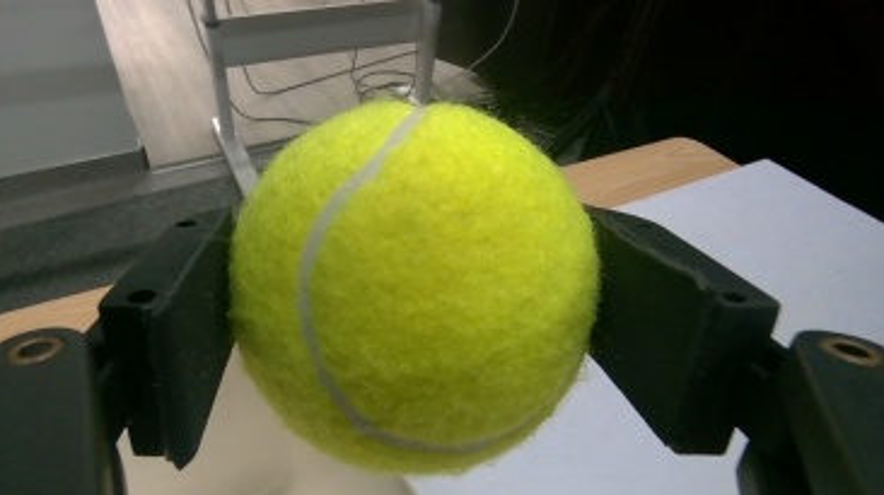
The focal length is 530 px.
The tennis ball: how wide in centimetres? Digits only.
7

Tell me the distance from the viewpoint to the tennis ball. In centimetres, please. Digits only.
8

